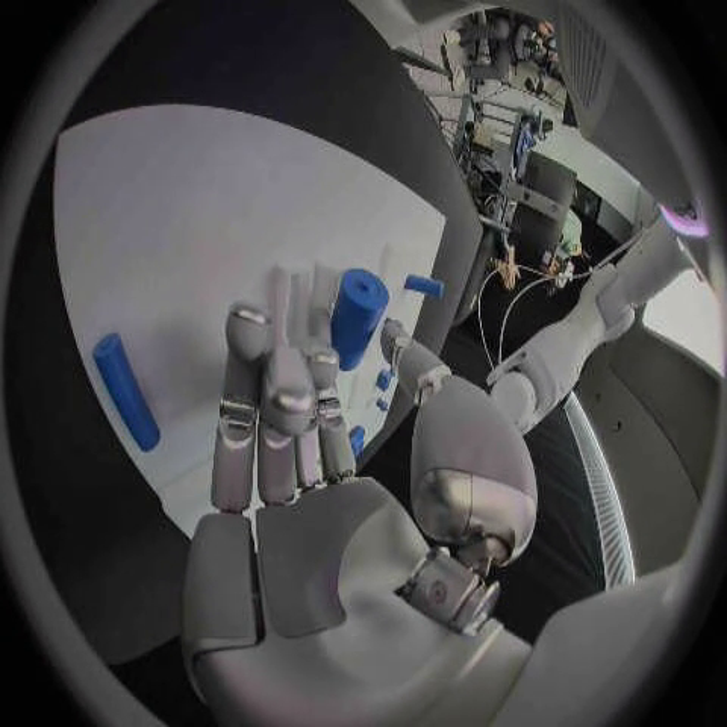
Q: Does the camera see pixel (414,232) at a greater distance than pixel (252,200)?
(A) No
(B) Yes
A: (B)
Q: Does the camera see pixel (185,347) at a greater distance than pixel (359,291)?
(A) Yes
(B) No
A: (B)
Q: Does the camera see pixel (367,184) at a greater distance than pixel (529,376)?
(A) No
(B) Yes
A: (A)
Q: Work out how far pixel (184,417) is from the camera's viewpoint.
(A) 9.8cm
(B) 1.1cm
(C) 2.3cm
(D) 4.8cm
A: (A)
